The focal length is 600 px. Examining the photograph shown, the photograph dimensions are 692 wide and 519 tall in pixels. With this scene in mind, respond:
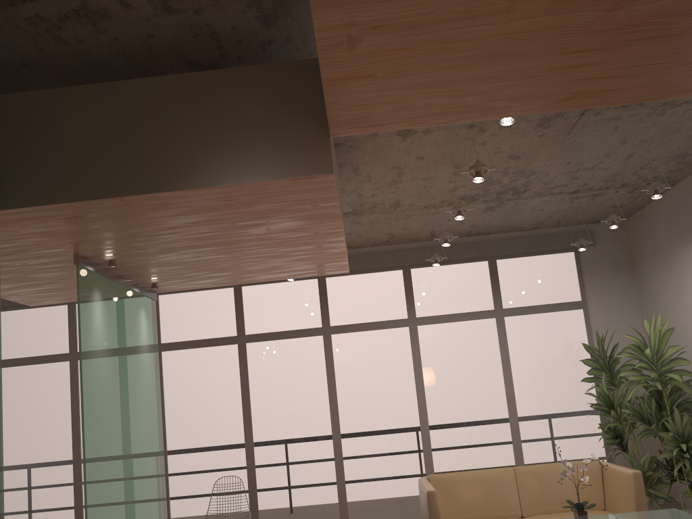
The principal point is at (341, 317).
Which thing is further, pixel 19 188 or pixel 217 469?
pixel 217 469

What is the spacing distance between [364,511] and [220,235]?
4343 millimetres

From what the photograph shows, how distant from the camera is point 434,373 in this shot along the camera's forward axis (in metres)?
6.94

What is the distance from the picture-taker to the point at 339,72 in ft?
7.24

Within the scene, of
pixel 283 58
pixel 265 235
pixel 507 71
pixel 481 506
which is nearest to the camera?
pixel 507 71

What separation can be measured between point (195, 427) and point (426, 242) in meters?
3.49

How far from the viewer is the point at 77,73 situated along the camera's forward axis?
3.09 meters

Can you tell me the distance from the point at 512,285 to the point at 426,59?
5185mm

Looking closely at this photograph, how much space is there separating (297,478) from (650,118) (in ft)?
16.3

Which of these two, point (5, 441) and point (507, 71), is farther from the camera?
point (5, 441)

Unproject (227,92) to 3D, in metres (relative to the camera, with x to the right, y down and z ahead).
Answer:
(-0.53, -1.05, 2.79)

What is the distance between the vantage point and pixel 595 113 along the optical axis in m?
4.15

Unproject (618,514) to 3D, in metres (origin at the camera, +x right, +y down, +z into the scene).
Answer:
(2.07, 1.48, 4.47)

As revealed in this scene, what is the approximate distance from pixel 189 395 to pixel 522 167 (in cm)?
445

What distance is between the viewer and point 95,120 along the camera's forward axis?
9.20 feet

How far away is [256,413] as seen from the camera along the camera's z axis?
697 centimetres

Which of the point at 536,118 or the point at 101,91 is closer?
the point at 101,91

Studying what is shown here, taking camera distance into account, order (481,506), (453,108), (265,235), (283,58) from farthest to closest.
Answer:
1. (481,506)
2. (265,235)
3. (283,58)
4. (453,108)

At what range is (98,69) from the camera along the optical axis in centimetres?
307

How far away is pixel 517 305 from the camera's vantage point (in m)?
7.00

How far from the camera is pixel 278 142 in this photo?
275 centimetres

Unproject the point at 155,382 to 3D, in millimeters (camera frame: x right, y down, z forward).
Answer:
(-1458, 513, 4677)

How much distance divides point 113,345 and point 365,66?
2639mm
